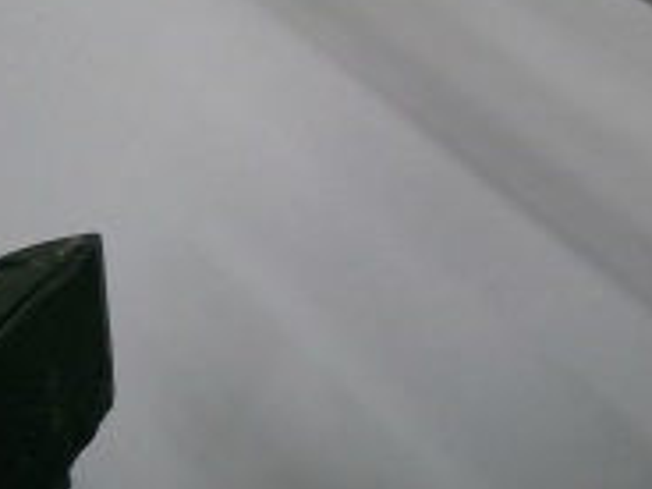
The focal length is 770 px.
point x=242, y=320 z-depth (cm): 14.1
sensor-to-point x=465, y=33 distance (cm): 17.2
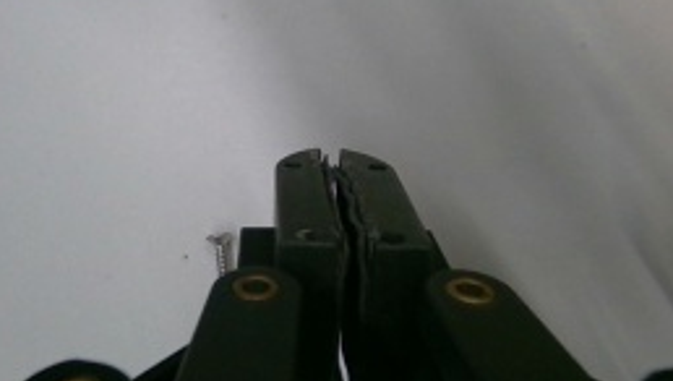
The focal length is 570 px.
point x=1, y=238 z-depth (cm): 15.2
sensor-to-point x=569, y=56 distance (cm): 16.6
